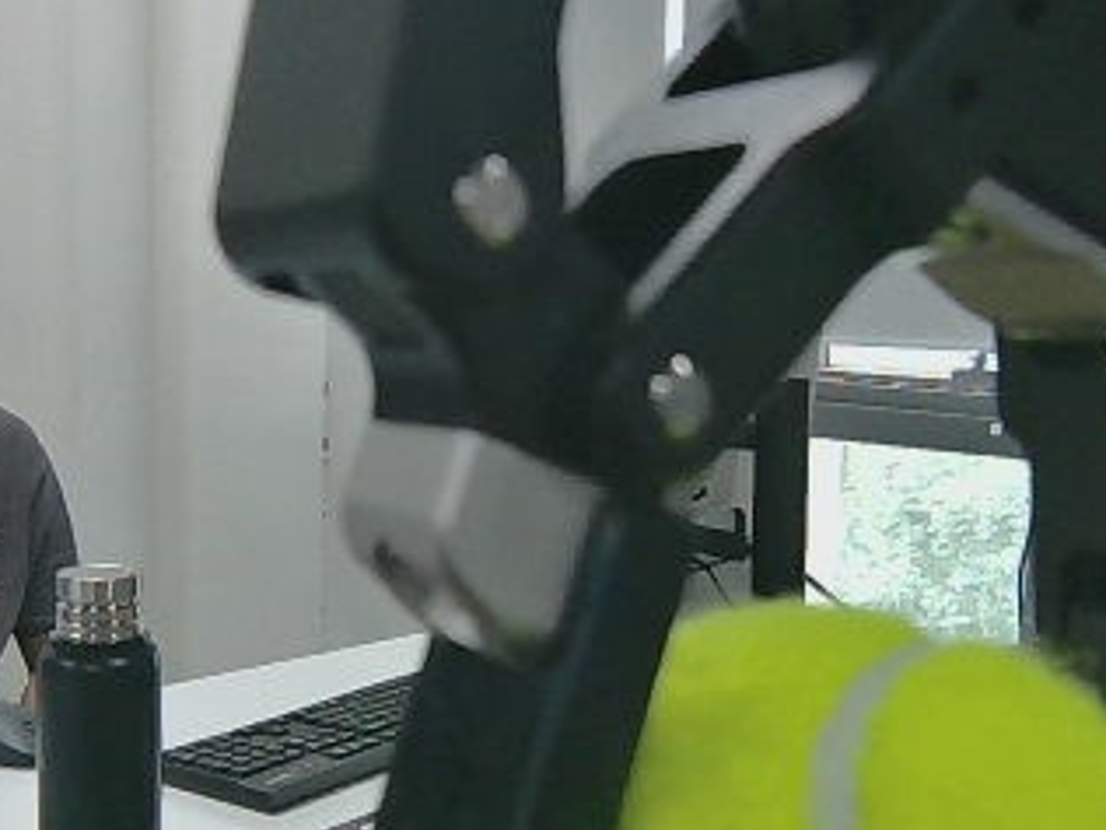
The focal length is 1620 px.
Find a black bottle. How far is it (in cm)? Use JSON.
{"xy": [96, 670], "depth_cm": 92.1}
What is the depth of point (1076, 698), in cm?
11.7
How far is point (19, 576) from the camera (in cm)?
176.9
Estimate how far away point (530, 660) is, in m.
0.107
